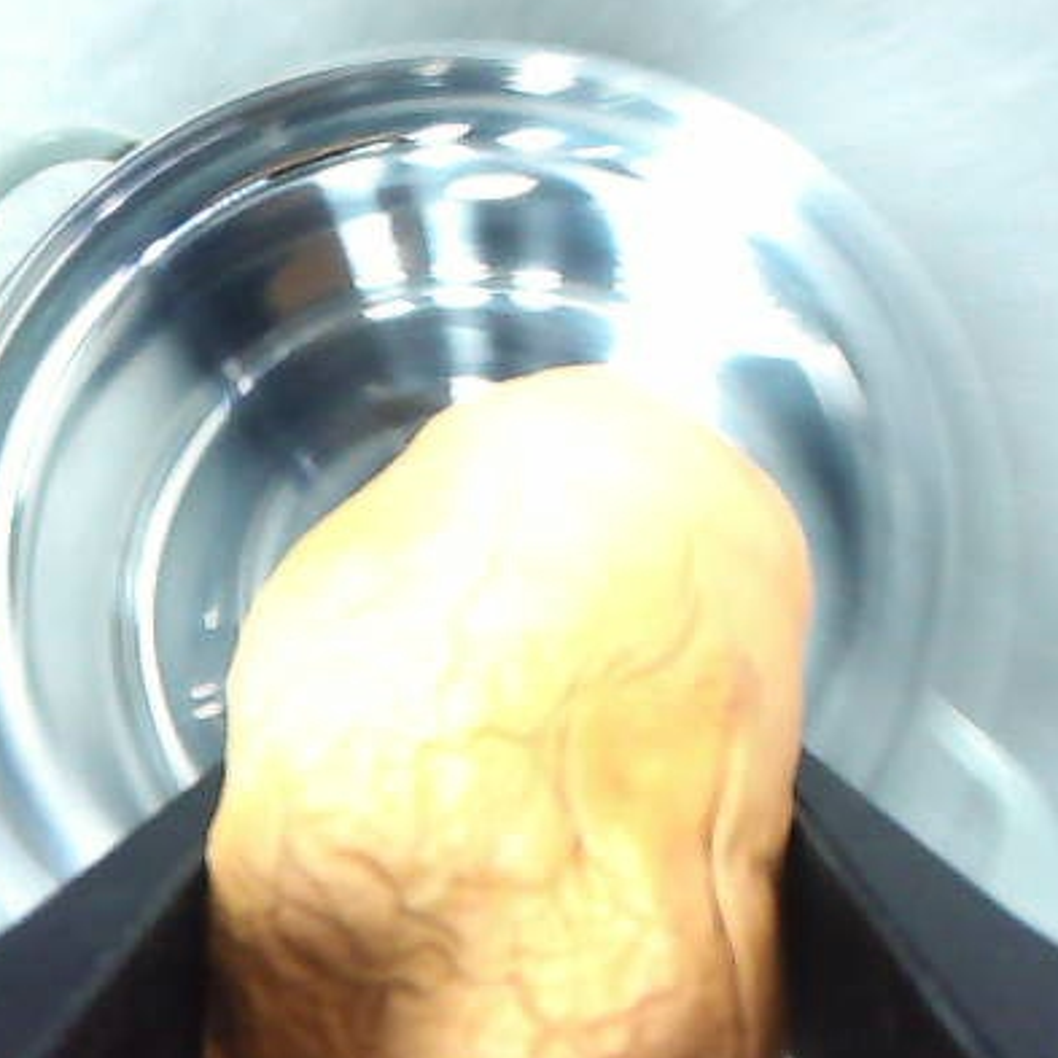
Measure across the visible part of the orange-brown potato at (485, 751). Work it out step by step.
True size ≈ 4.6 cm
Edges: (227, 751), (798, 751)
Apparent size = 798 − 227 = 571 px
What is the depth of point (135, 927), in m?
0.087
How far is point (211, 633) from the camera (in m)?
0.361
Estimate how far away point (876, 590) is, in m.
0.271
